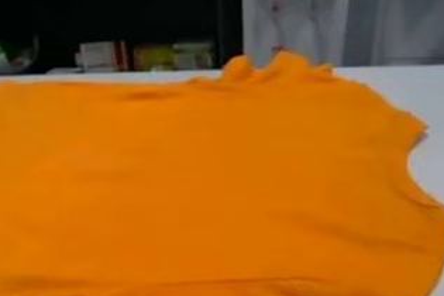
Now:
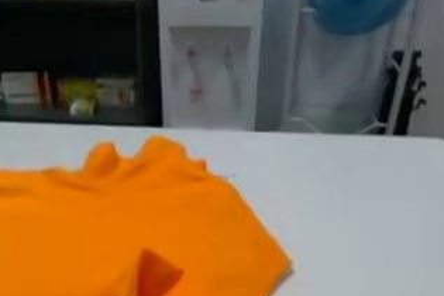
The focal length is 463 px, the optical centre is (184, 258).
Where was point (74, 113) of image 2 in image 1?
hidden
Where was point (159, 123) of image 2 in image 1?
hidden
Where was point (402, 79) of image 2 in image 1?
out of view
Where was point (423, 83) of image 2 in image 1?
out of view
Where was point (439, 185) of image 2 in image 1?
out of view
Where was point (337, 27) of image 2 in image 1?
out of view
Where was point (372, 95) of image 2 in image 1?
out of view
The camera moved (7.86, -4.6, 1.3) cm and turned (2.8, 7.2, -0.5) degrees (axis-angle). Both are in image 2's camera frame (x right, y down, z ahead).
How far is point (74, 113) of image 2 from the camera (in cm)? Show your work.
Match in image 1: hidden, so can't triangulate
Depth: about 164.2 cm
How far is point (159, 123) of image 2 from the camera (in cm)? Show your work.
Match in image 1: hidden, so can't triangulate
Depth: about 164.7 cm
